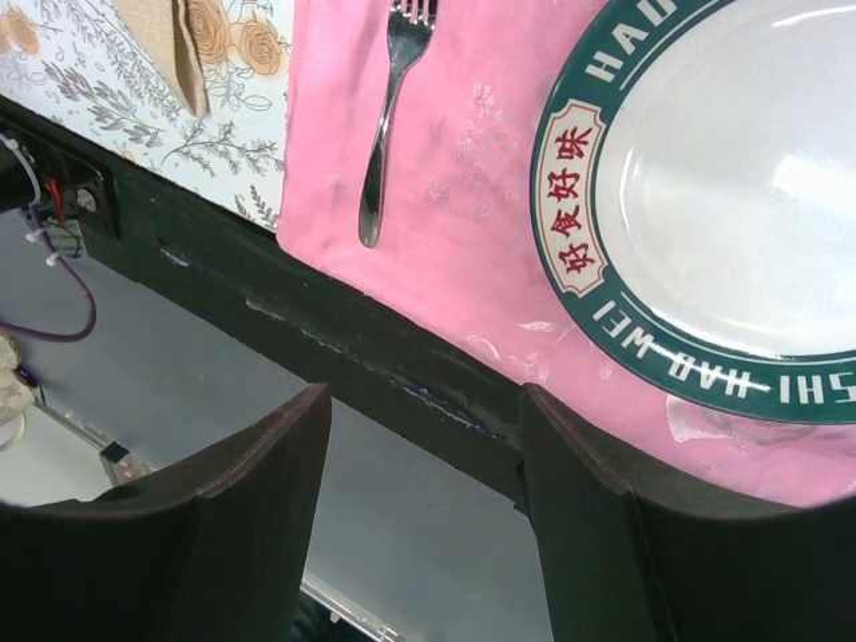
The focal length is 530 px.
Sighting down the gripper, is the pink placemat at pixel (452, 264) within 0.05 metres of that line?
no

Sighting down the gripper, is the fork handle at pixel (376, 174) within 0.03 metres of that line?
no

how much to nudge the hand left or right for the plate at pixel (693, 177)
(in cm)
10.9 centimetres to the right to line up with the plate at pixel (693, 177).

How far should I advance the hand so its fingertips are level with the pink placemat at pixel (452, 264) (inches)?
Looks like 5.3 inches.

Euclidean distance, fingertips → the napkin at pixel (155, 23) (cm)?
28.1 centimetres away.

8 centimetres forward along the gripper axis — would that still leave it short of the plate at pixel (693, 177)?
yes

